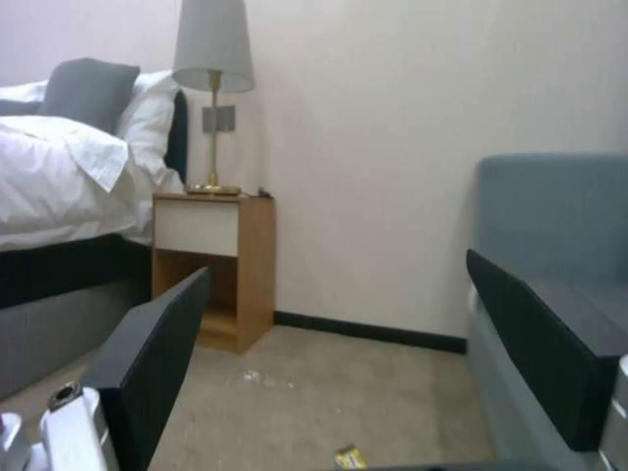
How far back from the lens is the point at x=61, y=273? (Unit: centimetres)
100.5 cm.

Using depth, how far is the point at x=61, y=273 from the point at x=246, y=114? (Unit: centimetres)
85.6 cm.

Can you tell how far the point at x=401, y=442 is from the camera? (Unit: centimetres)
78.4 cm.

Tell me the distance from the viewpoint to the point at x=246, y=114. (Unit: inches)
58.8 in.

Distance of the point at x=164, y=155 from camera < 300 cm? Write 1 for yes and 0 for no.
1

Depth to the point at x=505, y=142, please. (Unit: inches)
46.9 in.

